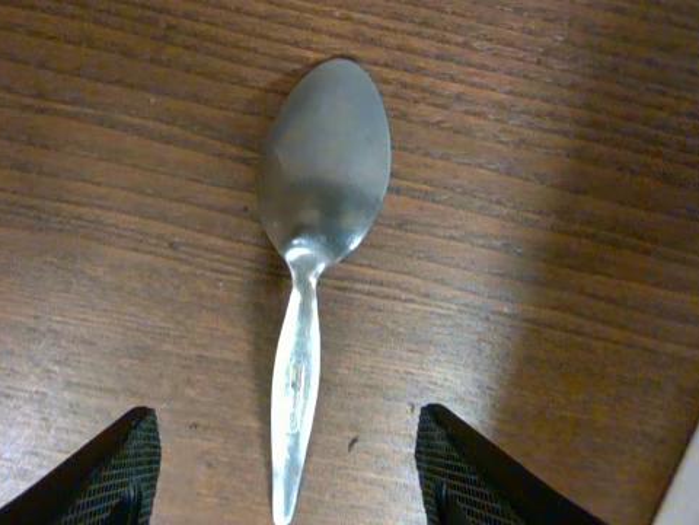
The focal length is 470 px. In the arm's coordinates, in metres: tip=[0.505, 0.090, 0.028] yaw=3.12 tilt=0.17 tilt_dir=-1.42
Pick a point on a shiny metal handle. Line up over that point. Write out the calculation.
Shiny metal handle: at (294, 391)
Going straight down, the gripper lands at: (290, 372)
Offset right in the image ≈ 0.001 m
Offset up in the image ≈ -0.006 m
Image right, in the arm's axes = (cos(yaw), sin(yaw)) = (cos(3.12), sin(3.12)) = (-1.000, 0.022)
Image up, in the arm's axes = (-sin(yaw), cos(yaw)) = (-0.022, -1.000)
Move = offset right × image right + offset up × image up = 0.001 × (-1.000, 0.022) + (-0.006) × (-0.022, -1.000) = (-0.001, 0.006) m
New position = tip + move = (0.505, 0.090) + (-0.001, 0.006) = (0.504, 0.096) m
Distance to move = √((-0.001)² + 0.006²) = 0.006 m
Lined up before the move (within 0.02 m)? 0.006 < 0.02, so yes
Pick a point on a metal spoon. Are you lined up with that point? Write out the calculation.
Metal spoon: at (326, 152)
Going straight down, the gripper lands at: (290, 372)
Offset right in the image ≈ 0.007 m
Offset up in the image ≈ 0.053 m
Image right, in the arm's axes = (cos(yaw), sin(yaw)) = (cos(3.12), sin(3.12)) = (-1.000, 0.022)
Image up, in the arm's axes = (-sin(yaw), cos(yaw)) = (-0.022, -1.000)
Move = offset right × image right + offset up × image up = 0.007 × (-1.000, 0.022) + 0.053 × (-0.022, -1.000) = (-0.008, -0.053) m
New position = tip + move = (0.505, 0.090) + (-0.008, -0.053) = (0.497, 0.037) m
Distance to move = √((-0.008)² + (-0.053)²) = 0.054 m
Lined up (within 0.02 m)? 0.054 ≥ 0.02, so no
